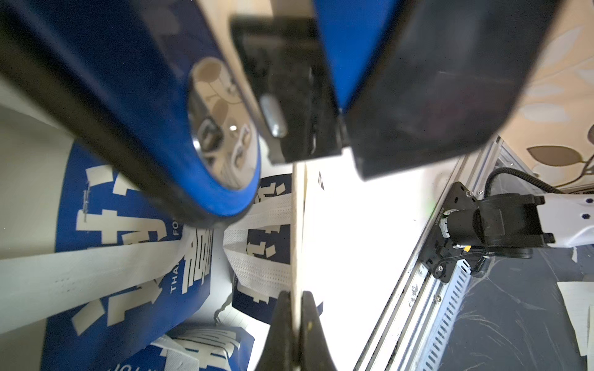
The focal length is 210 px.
(1) how far away is the white sheet near <359, 241> from the camera in this shot
Tell me briefly.
Solution: Its depth is about 36.5 cm.
(2) Give me the range from the camera to the spot at pixel <380, 245>. Tell me briefly.
Solution: The depth is 37.6 cm.
(3) Given the spot at pixel <514, 312> and the spot at pixel <402, 298>, return the one closer to the camera. Tell me briefly.
Solution: That's the spot at pixel <402, 298>.
